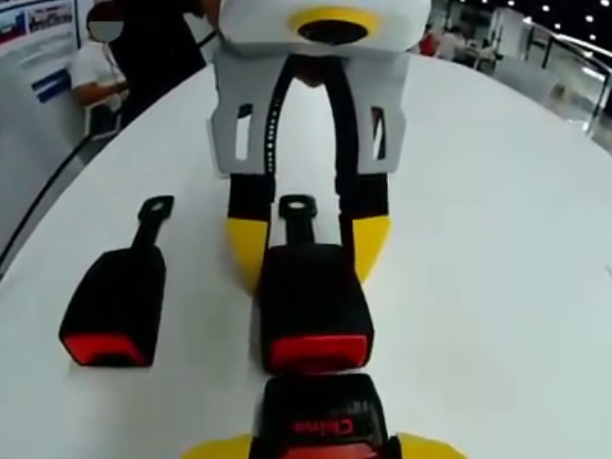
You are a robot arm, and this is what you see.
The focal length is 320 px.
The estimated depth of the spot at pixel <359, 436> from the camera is 9.9 cm.
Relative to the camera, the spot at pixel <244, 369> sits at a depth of 14.8 cm.
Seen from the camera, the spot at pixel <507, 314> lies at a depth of 17.9 cm.
